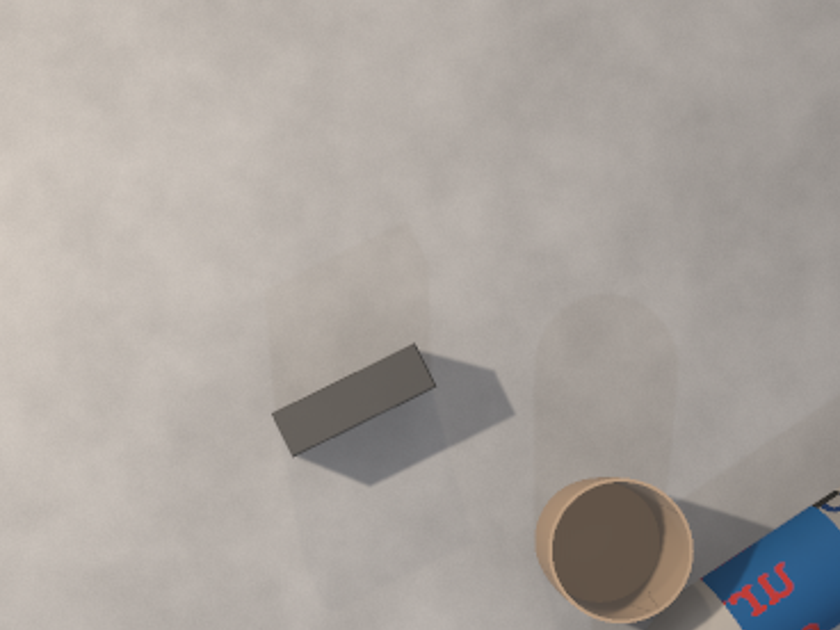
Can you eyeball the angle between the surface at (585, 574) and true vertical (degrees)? around 90 deg
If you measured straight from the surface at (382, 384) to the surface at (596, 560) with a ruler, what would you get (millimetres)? around 113 millimetres
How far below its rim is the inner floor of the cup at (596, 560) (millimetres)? around 50 millimetres
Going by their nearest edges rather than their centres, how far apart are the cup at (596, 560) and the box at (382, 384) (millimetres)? around 62 millimetres
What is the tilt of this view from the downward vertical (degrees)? around 5 deg
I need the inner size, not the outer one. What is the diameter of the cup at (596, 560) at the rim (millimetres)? around 49 millimetres
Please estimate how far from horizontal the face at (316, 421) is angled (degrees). around 0 deg
